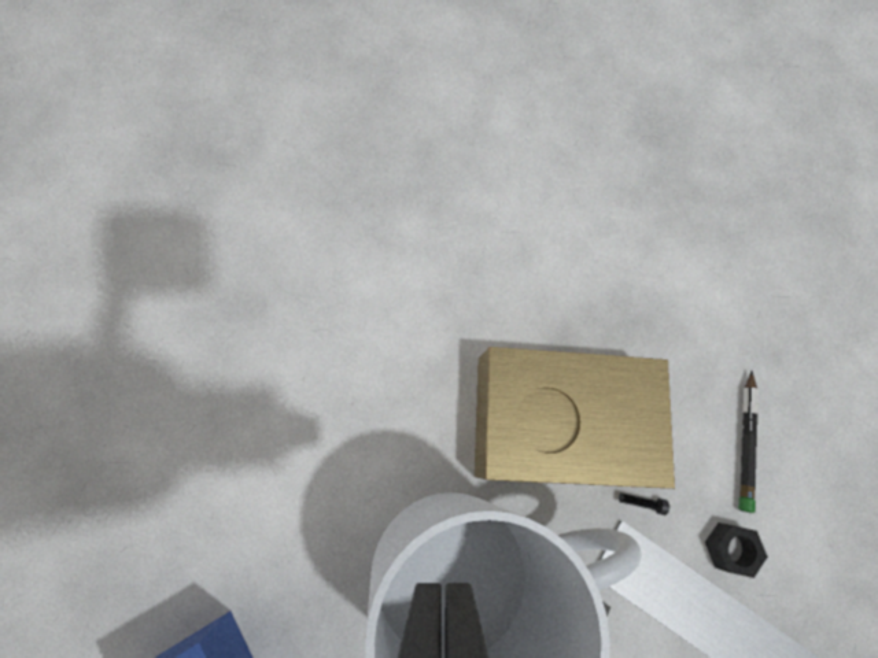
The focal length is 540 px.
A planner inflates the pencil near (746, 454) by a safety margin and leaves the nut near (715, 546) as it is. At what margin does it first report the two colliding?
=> 0.9 cm.
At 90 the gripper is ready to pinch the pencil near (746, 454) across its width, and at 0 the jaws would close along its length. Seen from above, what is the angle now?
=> 80 deg.
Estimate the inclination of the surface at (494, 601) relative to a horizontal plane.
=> 0 deg.
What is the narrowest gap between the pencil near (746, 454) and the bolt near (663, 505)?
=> 4.5 cm.
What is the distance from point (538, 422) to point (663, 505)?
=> 9.2 cm.
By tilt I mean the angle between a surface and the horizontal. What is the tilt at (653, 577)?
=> 0 deg.
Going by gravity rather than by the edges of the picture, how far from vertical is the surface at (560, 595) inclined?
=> 0 deg.
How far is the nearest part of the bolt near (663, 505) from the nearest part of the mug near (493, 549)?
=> 4.1 cm.
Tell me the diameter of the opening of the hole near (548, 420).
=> 3.5 cm.
